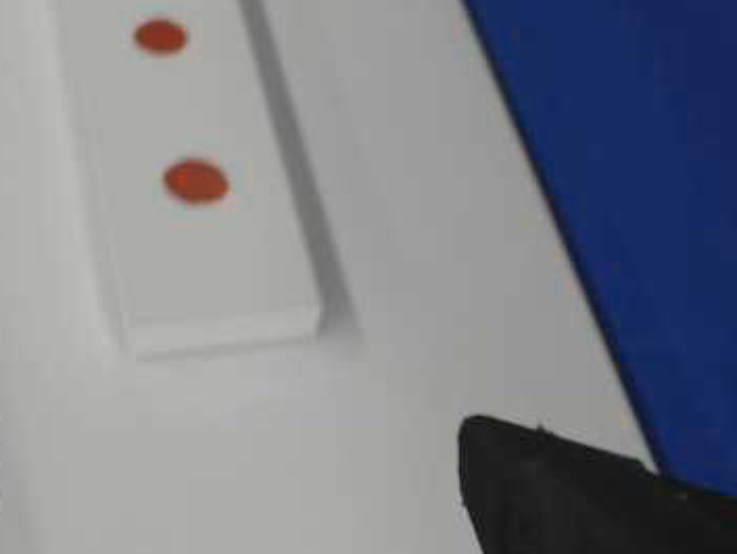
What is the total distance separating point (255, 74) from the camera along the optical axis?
0.434 metres

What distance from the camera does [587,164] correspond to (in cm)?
45.8

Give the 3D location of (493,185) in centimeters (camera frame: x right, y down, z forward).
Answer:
(4.0, -2.9, 44.2)

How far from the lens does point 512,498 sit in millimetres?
137

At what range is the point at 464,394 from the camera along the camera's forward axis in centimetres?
39.2

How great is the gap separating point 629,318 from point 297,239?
10.5cm

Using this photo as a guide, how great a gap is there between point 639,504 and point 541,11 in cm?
40.2

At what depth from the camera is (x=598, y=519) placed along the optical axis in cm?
11.2

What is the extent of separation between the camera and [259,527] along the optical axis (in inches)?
14.03

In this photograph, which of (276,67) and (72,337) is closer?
(72,337)

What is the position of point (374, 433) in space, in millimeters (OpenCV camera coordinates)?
(2, 44, 380)

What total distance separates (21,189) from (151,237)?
0.168 feet

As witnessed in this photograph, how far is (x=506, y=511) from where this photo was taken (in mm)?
140

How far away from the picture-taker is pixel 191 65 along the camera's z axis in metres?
0.433

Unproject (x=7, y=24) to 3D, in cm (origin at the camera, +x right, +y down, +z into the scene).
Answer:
(-12.1, -8.5, 45.4)

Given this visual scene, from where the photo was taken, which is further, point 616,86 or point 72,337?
point 616,86

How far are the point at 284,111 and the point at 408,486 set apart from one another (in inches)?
5.54

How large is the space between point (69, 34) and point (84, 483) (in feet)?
0.513

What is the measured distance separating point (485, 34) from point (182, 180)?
5.52 inches

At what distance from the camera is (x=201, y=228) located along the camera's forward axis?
39.4cm
